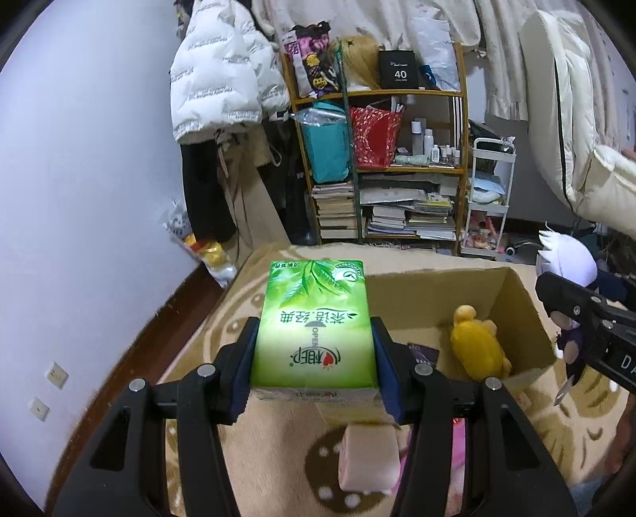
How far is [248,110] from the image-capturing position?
2.095 ft

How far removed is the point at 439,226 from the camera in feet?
3.367

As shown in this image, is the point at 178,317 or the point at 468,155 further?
the point at 178,317

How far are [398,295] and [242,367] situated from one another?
0.787ft

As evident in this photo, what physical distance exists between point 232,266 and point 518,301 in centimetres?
111.2

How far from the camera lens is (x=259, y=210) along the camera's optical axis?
1.052 m

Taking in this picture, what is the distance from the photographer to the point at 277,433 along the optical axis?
0.242 meters

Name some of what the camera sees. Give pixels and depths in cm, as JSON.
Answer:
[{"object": "yellow plush", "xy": [477, 346], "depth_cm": 21.6}, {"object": "open cardboard box", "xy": [517, 302], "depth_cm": 22.0}, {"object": "cluttered shelf", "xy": [398, 167], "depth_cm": 90.8}, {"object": "pink soft block", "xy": [370, 457], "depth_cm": 16.0}, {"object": "white cart", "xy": [489, 199], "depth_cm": 80.7}, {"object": "green tissue pack", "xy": [314, 322], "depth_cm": 10.5}]

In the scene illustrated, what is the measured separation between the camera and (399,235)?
1.075 meters

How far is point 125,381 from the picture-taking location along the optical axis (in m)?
0.751

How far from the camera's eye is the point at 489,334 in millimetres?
215

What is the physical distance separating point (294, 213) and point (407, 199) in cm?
53.1

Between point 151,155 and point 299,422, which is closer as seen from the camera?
point 299,422

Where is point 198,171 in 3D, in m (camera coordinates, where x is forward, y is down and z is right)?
(0.835, -0.341, -0.452)

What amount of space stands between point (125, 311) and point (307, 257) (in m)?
0.888

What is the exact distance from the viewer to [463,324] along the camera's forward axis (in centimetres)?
24.0

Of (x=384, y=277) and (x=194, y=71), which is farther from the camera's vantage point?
(x=194, y=71)

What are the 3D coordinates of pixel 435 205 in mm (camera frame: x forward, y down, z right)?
(967, -236, 529)
